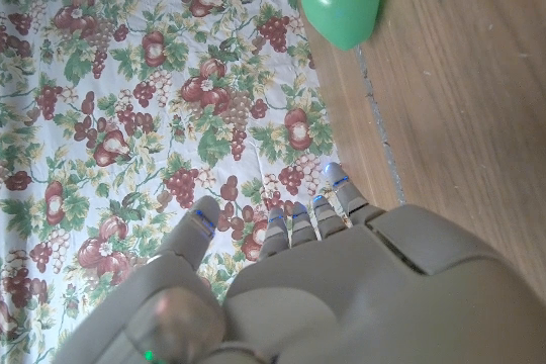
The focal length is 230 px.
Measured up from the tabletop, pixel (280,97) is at 0.100 m.
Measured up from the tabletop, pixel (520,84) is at 0.000 m.
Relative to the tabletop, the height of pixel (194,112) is 0.312 m.
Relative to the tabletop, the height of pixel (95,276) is 0.595 m.
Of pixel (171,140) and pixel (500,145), pixel (500,145) is lower.
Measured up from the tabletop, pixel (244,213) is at 0.243 m.
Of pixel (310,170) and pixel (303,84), pixel (310,170) is higher.
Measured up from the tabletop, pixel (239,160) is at 0.228 m.
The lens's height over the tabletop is 0.117 m.
